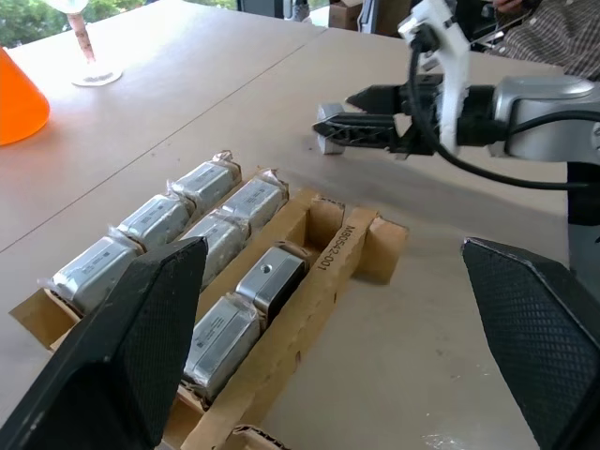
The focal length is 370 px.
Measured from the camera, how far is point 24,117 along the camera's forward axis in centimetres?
38.1

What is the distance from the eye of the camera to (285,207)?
0.26 metres

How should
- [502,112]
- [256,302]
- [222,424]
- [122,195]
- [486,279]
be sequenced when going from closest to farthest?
1. [486,279]
2. [222,424]
3. [256,302]
4. [502,112]
5. [122,195]

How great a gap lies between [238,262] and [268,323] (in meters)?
0.05

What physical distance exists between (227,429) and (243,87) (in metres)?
0.43

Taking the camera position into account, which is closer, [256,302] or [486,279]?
[486,279]

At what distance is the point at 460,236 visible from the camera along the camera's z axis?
0.933 feet

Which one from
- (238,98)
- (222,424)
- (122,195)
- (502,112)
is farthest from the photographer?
(238,98)

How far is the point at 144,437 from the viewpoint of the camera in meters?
0.07

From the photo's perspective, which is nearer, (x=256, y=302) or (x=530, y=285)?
(x=530, y=285)

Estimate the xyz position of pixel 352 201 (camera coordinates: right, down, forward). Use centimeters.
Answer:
(4.4, -2.2, 31.6)

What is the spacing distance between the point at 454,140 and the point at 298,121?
0.20 meters

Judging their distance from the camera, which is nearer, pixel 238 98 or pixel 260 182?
pixel 260 182

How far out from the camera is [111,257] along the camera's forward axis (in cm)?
21.5

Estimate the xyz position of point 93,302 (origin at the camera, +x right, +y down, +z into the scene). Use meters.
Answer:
(-0.111, 0.041, 0.195)

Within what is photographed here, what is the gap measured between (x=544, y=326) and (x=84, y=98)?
52.8 cm

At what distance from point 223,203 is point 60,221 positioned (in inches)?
6.08

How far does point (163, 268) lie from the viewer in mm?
73

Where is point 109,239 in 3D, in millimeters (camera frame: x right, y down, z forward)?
(-116, 8, 223)

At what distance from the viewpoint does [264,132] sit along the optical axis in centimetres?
40.0

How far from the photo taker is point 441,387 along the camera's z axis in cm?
20.2

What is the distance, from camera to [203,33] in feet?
2.08

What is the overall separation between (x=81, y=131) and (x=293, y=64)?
0.30 meters
